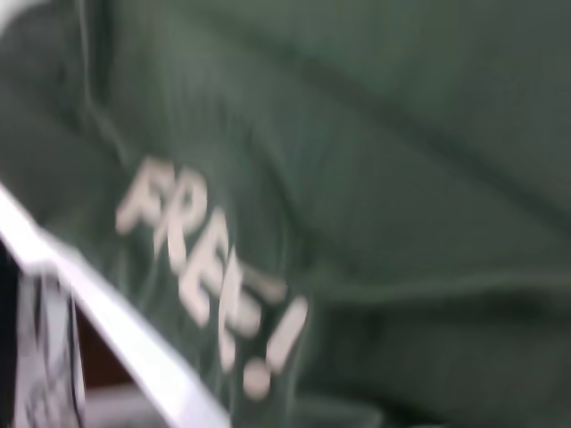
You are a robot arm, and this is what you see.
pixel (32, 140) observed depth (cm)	48.4
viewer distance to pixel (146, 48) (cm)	39.3
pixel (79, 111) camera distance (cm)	44.3
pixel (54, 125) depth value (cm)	46.6
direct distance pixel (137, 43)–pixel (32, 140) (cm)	15.5
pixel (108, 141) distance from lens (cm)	41.3
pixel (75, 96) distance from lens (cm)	44.9
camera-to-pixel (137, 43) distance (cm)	40.1
